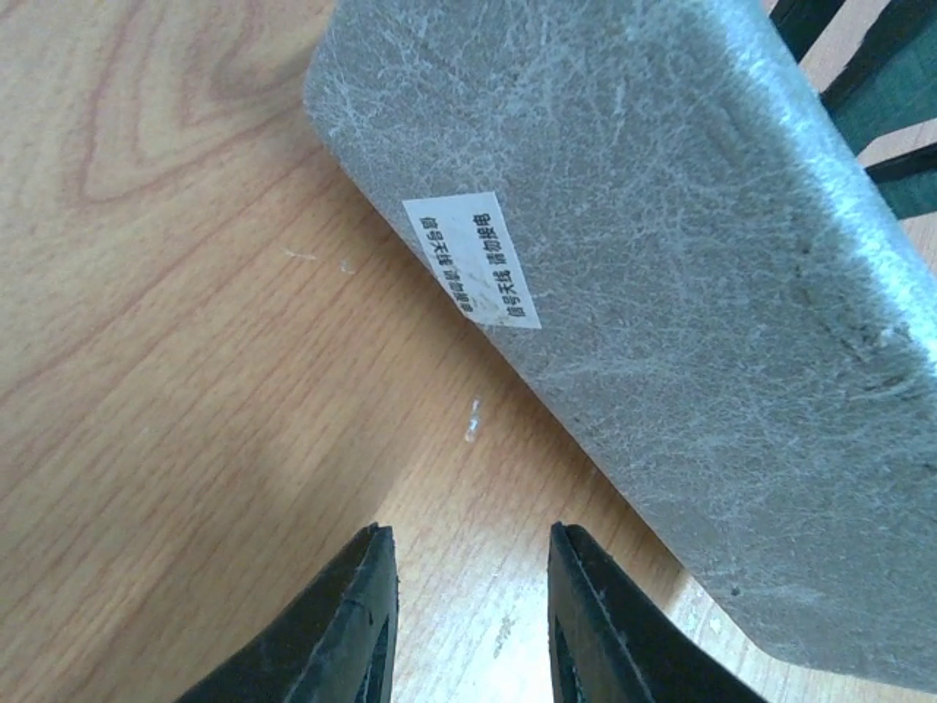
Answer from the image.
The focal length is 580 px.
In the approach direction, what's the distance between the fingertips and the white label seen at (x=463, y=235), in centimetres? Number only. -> 2.0
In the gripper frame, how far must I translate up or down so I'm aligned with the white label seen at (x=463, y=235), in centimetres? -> up: 5.0
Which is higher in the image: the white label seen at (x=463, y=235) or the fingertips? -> The white label seen at (x=463, y=235).
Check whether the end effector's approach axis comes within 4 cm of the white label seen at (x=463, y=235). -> No.
